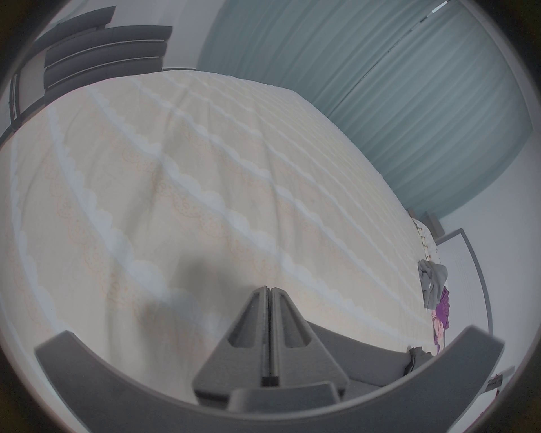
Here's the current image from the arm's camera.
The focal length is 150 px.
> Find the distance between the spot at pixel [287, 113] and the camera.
38.6 cm
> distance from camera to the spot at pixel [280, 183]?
18.8 cm
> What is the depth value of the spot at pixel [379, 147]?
105.0 cm
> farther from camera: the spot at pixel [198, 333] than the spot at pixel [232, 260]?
no
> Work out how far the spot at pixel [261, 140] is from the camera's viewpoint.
22.0 cm
